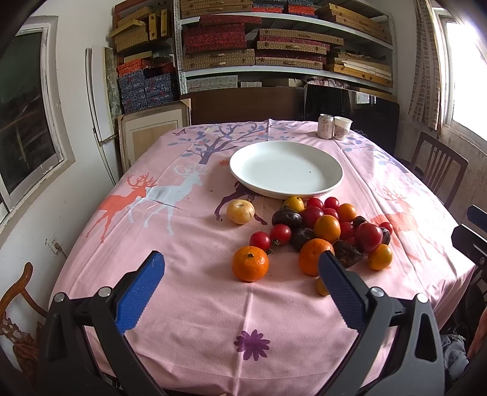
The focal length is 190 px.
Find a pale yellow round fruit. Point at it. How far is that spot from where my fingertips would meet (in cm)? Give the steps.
Where the fingertips would meet: at (240, 249), depth ≈ 13.1 cm
Pale yellow round fruit: at (240, 212), depth ≈ 28.9 cm
Forward = object depth - fingertip depth = 28.9 - 13.1 = 15.8 cm
Right of the fingertips ≈ 0.0 cm
Down from the fingertips ≈ -1.7 cm
Distance = √(forward² + right² + down²) = √(15.8² + 0.0² + (-1.7)²) = 15.9 cm
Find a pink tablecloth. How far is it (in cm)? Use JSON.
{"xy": [189, 305], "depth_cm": 18.7}
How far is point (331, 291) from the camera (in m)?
0.088
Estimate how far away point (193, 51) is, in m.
0.975
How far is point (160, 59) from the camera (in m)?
1.392
